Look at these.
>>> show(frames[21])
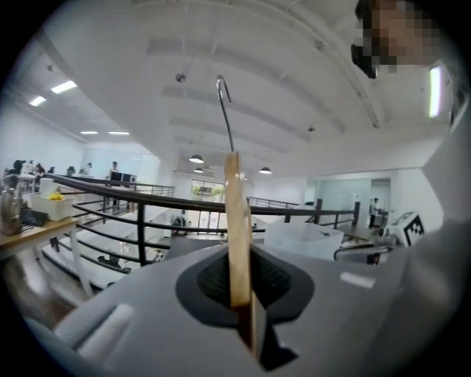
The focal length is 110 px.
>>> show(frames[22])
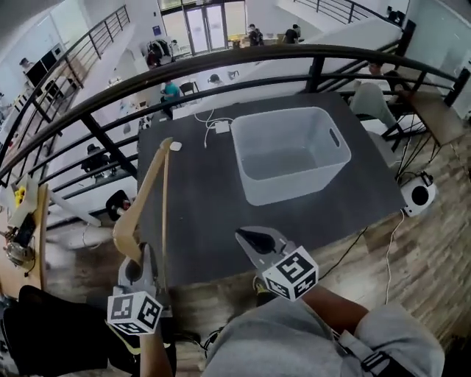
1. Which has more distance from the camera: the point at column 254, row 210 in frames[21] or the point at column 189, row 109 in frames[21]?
the point at column 189, row 109 in frames[21]
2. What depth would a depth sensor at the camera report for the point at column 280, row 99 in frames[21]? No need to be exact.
about 241 cm
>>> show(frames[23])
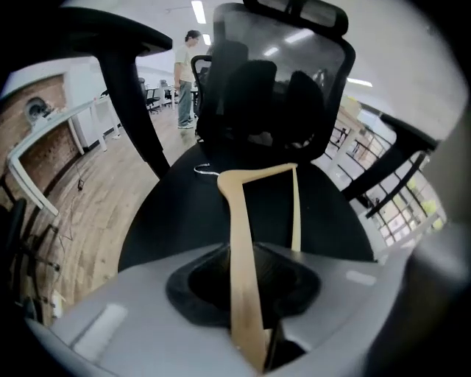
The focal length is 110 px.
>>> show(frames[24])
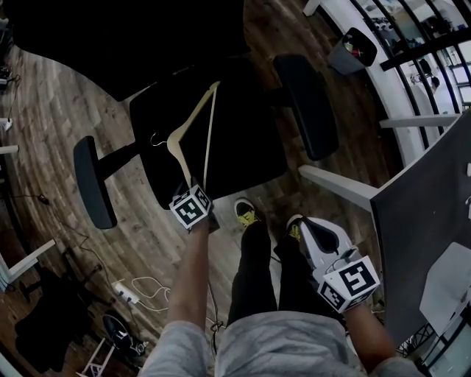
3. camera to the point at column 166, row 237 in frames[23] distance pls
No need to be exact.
about 14 cm
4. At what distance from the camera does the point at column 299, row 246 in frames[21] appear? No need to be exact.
about 35 cm
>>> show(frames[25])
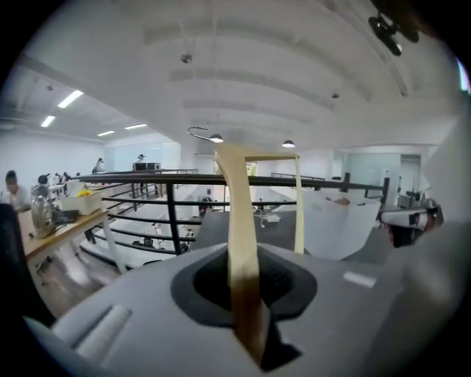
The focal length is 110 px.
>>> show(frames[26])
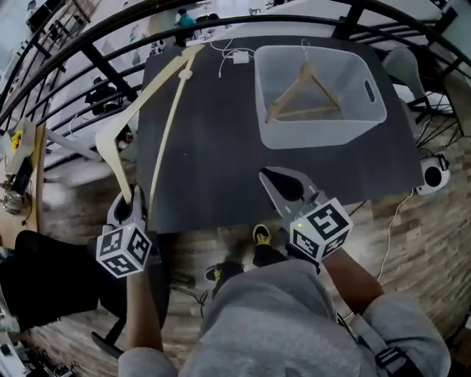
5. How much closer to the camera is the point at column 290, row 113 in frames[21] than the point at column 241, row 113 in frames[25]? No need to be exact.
122 cm
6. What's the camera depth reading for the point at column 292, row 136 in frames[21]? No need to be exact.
about 395 cm
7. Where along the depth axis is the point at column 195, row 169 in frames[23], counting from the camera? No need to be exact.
about 25 cm
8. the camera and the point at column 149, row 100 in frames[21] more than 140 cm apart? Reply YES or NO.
YES
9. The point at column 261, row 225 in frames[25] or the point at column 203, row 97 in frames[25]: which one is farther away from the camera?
the point at column 203, row 97 in frames[25]
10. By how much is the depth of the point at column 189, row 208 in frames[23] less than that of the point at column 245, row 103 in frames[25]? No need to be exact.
332 cm
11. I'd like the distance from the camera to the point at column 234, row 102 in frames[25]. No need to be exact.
about 347 cm
